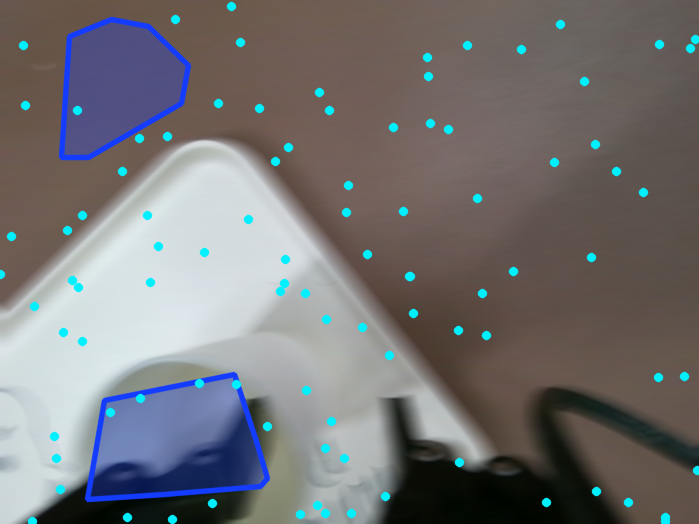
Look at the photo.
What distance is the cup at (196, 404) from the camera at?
0.191 m, roughly.
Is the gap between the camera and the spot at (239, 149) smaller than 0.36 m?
yes
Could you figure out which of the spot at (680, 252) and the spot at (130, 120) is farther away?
The more distant is the spot at (130, 120).
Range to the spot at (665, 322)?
About 0.181 m.
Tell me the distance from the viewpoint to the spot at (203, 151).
Maybe 0.197 m.
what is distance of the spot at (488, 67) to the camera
Roughly 0.186 m from the viewpoint.
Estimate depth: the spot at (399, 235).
Roughly 0.196 m from the viewpoint.
